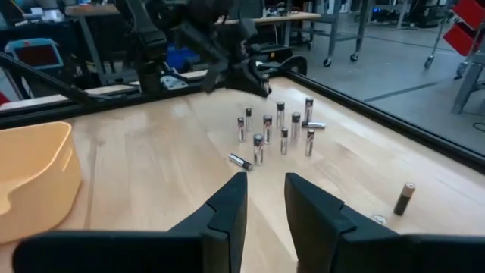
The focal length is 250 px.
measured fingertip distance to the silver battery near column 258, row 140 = 235 mm
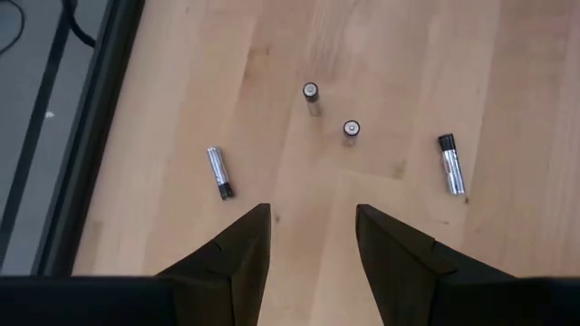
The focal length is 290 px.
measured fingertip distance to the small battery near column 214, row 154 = 147 mm
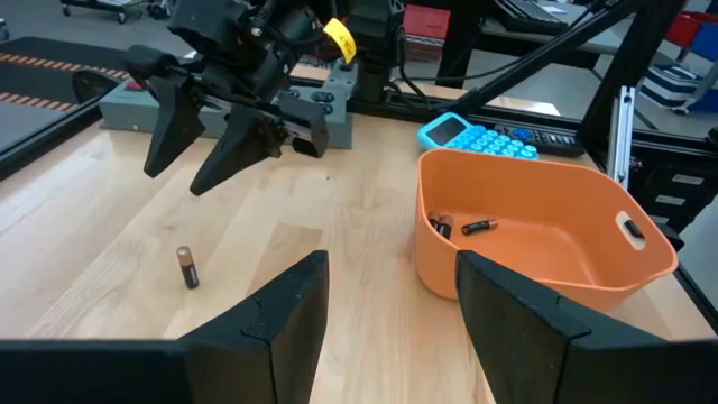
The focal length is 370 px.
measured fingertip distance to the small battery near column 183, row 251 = 231 mm
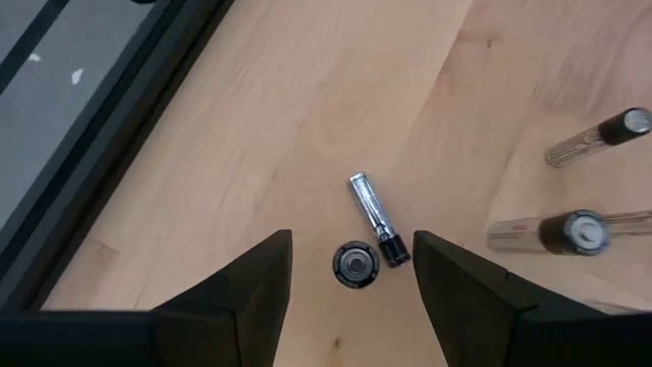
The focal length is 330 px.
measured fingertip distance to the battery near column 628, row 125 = 99 mm
